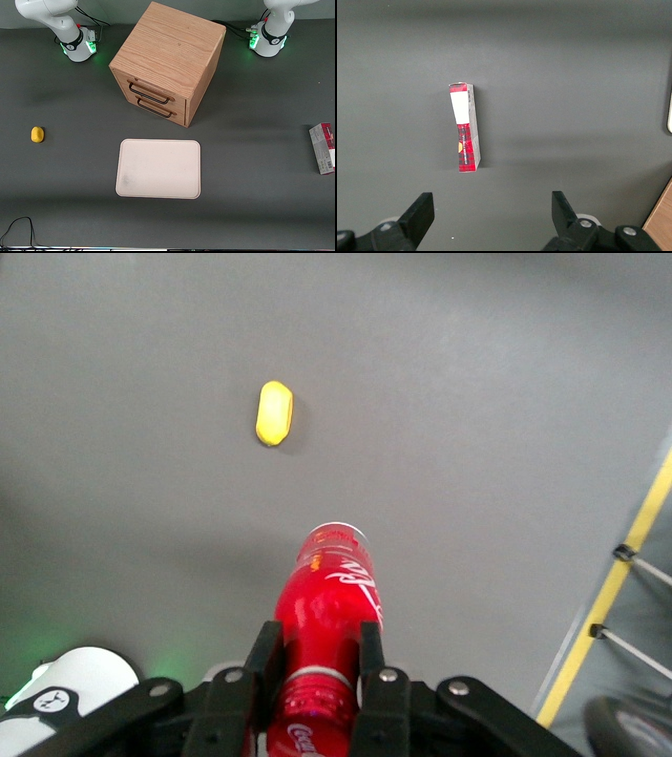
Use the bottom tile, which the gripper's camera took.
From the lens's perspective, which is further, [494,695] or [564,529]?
[564,529]

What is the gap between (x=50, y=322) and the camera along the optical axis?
54.8 centimetres

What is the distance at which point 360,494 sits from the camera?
0.584m

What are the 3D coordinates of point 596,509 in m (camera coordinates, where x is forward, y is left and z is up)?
(0.585, -0.373, -0.005)

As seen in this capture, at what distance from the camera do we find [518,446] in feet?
1.870

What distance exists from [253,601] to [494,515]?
0.382 m

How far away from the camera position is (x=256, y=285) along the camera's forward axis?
53.6 cm

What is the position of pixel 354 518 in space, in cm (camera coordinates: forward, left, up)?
(59.0, -1.9, -2.0)

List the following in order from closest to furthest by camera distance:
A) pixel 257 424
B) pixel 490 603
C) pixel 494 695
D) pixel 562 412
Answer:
1. pixel 494 695
2. pixel 257 424
3. pixel 562 412
4. pixel 490 603

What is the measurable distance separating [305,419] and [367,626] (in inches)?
18.04

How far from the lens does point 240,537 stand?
597 mm

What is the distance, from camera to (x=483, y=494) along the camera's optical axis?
22.94 inches

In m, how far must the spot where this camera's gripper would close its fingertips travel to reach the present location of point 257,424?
0.415

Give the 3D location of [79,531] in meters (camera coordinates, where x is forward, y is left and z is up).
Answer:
(0.599, 0.391, -0.038)

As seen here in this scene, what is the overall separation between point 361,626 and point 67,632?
0.671m

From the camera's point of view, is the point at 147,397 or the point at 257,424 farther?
the point at 147,397

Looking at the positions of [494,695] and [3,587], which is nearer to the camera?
[494,695]

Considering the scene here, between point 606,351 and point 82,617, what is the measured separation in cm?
85.8

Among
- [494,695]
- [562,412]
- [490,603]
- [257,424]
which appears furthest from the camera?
[490,603]

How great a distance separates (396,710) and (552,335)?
596 mm

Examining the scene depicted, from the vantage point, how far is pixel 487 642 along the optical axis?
0.624m

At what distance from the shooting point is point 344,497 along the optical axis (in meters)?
0.585

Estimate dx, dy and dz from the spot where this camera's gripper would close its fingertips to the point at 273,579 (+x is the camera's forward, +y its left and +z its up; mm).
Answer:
(453, 93, -58)

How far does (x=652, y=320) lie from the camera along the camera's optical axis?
0.539 m

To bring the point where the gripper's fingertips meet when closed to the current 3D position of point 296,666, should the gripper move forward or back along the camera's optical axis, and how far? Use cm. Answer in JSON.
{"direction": "back", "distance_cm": 2.1}

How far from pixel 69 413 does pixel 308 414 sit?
0.339m

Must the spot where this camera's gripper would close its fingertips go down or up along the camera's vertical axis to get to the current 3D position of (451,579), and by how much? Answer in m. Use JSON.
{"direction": "down", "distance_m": 0.059}
